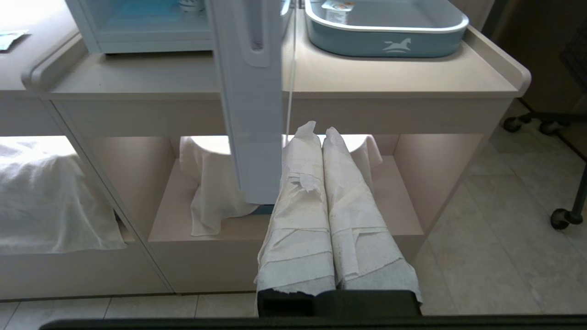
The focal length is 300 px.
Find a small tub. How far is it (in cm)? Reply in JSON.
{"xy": [394, 28], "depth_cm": 58.5}
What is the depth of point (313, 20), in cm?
61.7
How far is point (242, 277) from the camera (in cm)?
105.3
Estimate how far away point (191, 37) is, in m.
0.567
